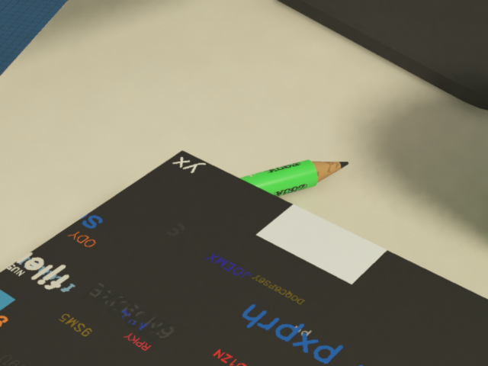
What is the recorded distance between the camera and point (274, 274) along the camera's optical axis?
0.848ft

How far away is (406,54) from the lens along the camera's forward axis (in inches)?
16.04

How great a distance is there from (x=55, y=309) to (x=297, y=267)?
0.065 meters

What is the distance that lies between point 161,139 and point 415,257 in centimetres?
10.9

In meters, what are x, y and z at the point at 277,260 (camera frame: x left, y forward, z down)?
(-0.009, 0.263, 0.021)

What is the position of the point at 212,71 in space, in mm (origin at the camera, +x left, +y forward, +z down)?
(13, 410, -47)

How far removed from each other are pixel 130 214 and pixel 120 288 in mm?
31

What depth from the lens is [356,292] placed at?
254 millimetres

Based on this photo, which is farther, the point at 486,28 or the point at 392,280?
the point at 486,28

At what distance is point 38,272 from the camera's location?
25.8cm

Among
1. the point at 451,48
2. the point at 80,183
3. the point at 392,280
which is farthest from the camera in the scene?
the point at 451,48

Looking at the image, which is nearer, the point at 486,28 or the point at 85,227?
the point at 85,227

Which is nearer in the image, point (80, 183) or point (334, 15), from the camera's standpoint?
point (80, 183)

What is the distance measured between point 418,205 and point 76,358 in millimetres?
150

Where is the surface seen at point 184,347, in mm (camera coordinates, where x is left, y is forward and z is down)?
(15, 237, 40)

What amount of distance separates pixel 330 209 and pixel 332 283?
8.2cm

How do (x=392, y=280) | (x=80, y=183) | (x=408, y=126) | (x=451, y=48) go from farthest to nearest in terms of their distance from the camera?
(x=451, y=48) > (x=408, y=126) > (x=80, y=183) > (x=392, y=280)

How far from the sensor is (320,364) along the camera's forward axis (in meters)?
0.233

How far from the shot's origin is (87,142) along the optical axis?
14.41 inches

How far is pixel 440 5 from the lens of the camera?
44.1 centimetres

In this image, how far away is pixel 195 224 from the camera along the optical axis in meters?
0.275

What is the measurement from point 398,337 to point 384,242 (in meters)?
0.085

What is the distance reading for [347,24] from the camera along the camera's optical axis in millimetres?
429
